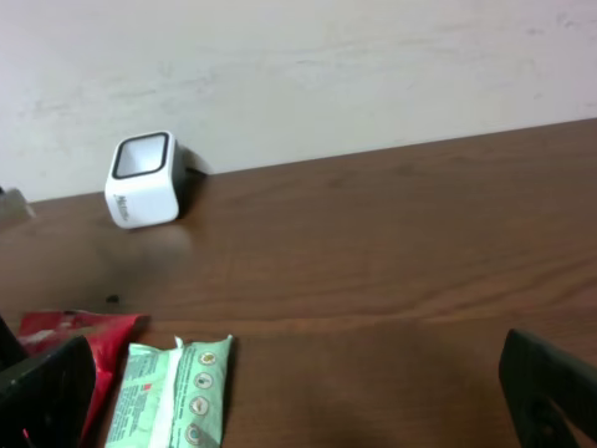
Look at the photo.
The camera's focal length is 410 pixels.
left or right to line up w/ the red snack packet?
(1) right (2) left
(2)
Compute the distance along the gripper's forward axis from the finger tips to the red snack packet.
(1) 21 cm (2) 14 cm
(1)
